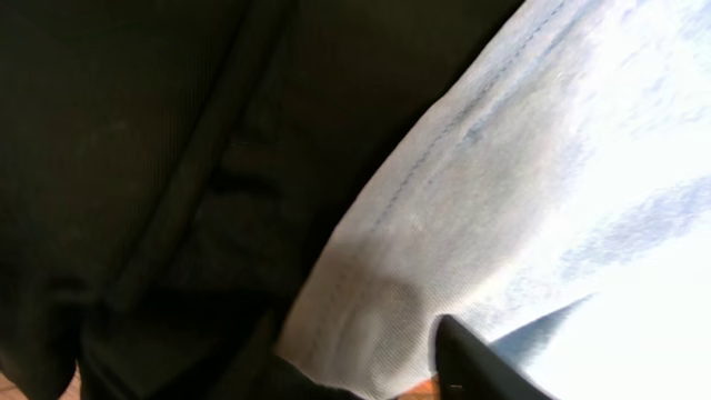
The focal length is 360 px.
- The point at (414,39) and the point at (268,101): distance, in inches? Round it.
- Just about 2 in.
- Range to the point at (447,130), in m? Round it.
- 0.11 m, roughly.
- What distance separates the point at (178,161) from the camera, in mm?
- The camera is 103 mm from the point at (178,161).
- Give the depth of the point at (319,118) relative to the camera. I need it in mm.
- About 109 mm.
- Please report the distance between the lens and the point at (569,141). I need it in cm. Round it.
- The depth is 11 cm.
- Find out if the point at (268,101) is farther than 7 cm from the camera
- Yes.
